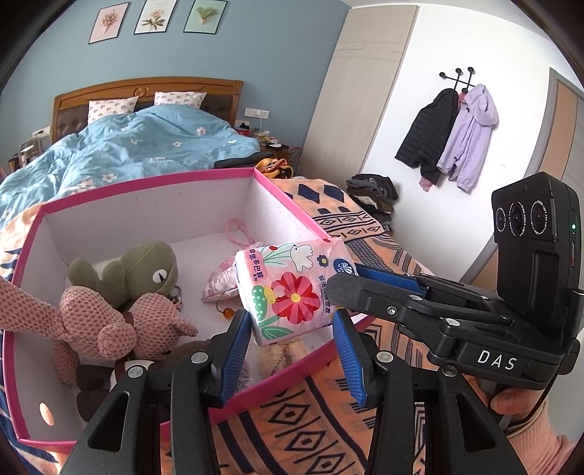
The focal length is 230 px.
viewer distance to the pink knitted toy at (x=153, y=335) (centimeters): 14.5
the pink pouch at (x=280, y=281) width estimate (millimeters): 52
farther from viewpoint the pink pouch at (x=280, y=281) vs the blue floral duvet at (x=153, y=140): blue floral duvet
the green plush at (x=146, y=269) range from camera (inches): 7.3
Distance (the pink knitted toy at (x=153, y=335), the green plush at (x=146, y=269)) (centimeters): 7.1
